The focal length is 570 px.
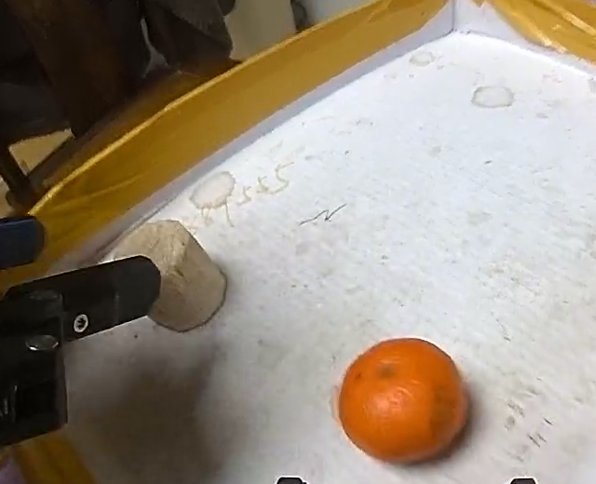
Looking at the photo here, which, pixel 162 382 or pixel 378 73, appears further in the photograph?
pixel 378 73

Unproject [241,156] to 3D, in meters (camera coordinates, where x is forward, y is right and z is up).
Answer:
(0.276, -0.028, 0.041)

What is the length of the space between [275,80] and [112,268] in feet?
0.498

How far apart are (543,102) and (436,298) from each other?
0.137 metres

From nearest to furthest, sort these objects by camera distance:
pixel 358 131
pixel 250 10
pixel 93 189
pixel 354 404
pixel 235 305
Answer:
pixel 354 404
pixel 235 305
pixel 93 189
pixel 358 131
pixel 250 10

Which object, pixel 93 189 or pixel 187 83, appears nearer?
pixel 93 189

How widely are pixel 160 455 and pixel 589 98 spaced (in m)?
0.255

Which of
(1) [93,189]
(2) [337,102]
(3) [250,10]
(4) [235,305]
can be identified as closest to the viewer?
(4) [235,305]

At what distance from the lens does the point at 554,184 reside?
0.723 ft

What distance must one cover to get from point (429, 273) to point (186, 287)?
8.6 cm

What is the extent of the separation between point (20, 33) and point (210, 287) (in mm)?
777

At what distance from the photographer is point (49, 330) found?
0.410 feet

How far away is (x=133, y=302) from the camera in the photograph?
161 millimetres

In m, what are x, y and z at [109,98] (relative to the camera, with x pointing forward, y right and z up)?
(0.929, -0.327, 0.253)

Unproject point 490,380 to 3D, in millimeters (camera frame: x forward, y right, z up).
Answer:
(165, 59, -42)

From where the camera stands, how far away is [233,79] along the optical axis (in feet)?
0.850

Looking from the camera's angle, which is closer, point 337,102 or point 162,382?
point 162,382

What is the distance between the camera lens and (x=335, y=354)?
18.5 cm

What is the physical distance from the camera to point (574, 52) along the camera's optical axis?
10.97 inches

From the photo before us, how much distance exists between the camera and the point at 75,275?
146 mm

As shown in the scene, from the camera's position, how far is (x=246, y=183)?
10.26 inches

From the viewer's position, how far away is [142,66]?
3.316 feet
